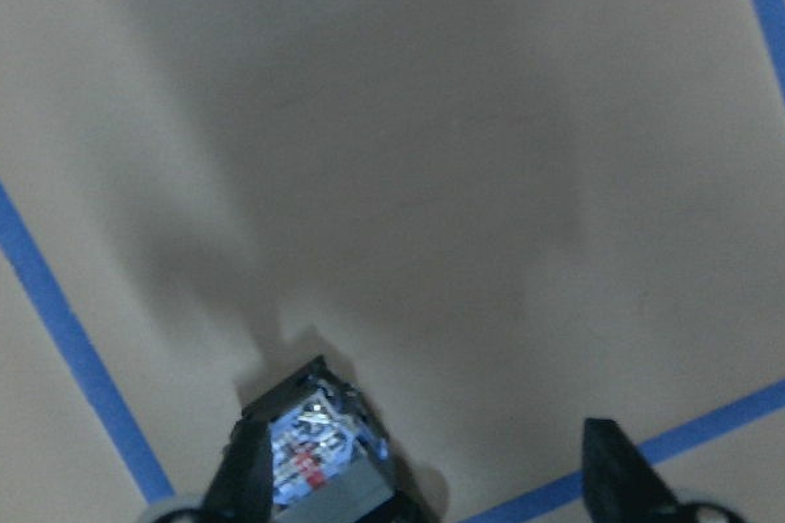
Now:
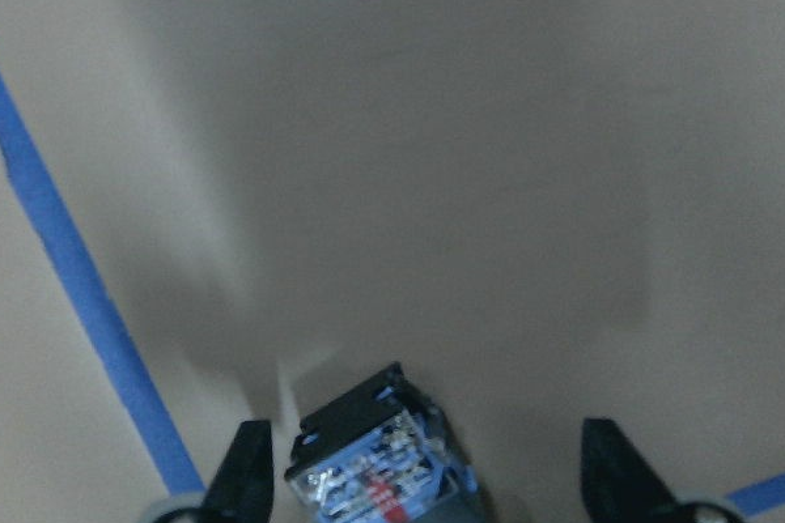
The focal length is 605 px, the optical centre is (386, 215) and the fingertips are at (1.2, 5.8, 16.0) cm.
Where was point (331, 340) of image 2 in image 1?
[265, 339]
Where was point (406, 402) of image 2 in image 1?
[323, 386]
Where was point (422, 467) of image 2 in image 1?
[336, 438]
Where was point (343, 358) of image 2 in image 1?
[277, 354]
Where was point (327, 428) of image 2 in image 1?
[260, 412]
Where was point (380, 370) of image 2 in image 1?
[306, 363]
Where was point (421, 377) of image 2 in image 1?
[343, 367]
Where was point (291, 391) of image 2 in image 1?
[233, 385]
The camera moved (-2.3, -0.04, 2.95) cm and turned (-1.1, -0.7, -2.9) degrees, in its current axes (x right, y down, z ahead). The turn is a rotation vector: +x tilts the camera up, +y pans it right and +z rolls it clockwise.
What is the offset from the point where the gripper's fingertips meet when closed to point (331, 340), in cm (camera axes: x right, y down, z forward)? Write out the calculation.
Same point in image 1: (265, 339)
Lens distortion: small
With the camera's turn undone = (265, 339) rotated by (1.1, 0.7, 2.9) degrees = (267, 321)
Parallax in x = 267 − 331 = -64 px
Pixels from centre = 267 − 386 = -119 px
Depth = (focal length × move right − pixels from centre × move ahead) / parallax = (605 × (-2.3) − (-119) × 2.95) / (-64) = (-1391.5 − (-351.05)) / (-64) = -1040.45 / (-64) = 16.3 cm
Right of the camera = (x − centre x) × depth / focal length = (331 − 386) × 16.3 / 605 = -1.5 cm
Down from the camera = (y − centre y) × depth / focal length = (340 − 215) × 16.3 / 605 = 3.4 cm
Offset = (right, down, depth) − fingertips = (-1.5, 3.4, 16.3) − (1.2, 5.8, 16.0) = (-2.7, -2.4, 0.3) cm
Between the fingers? no
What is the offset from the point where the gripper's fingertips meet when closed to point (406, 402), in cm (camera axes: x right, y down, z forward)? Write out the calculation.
Same point in image 1: (323, 386)
Lens distortion: small
With the camera's turn undone = (323, 386) rotated by (1.1, 0.7, 2.9) degrees = (323, 370)
Parallax in x = 323 − 406 = -83 px
Pixels from centre = 323 − 386 = -63 px
Depth = (focal length × move right − pixels from centre × move ahead) / parallax = (605 × (-2.3) − (-63) × 2.95) / (-83) = (-1391.5 − (-185.85)) / (-83) = -1205.65 / (-83) = 14.5 cm
Right of the camera = (x − centre x) × depth / focal length = (406 − 386) × 14.5 / 605 = 0.5 cm
Down from the camera = (y − centre y) × depth / focal length = (402 − 215) × 14.5 / 605 = 4.5 cm
Offset = (right, down, depth) − fingertips = (0.5, 4.5, 14.5) − (1.2, 5.8, 16.0) = (-0.7, -1.3, -1.5) cm
Between the fingers? maybe
